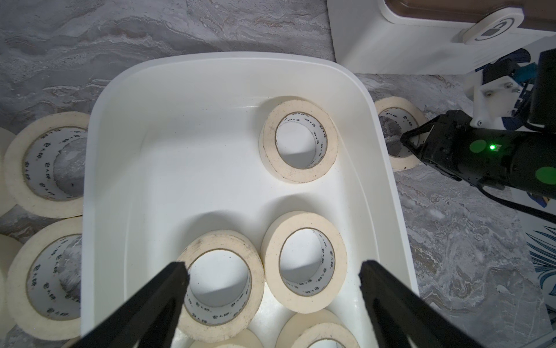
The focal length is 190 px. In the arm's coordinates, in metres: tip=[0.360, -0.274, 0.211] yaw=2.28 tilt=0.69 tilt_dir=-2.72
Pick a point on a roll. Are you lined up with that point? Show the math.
Roll: pixel (222, 280)
Going straight down, the gripper lands at: (243, 227)
Error right in the image ≈ -0.026 m
Error up in the image ≈ -0.065 m
Image right, in the arm's axes = (cos(yaw), sin(yaw)) = (cos(2.28), sin(2.28)) = (-0.651, 0.759)
Image up, in the arm's axes = (-sin(yaw), cos(yaw)) = (-0.759, -0.651)
Move = error right * image right + error up * image up = -0.026 * (-0.651, 0.759) + (-0.065) * (-0.759, -0.651) = (0.066, 0.023) m
Target = tip + move = (0.360, -0.274) + (0.066, 0.023) = (0.426, -0.251) m
Length of the move = sqrt(0.066^2 + 0.023^2) = 0.070 m
Lined up (within 0.02 m)? 0.070 >= 0.02, so no
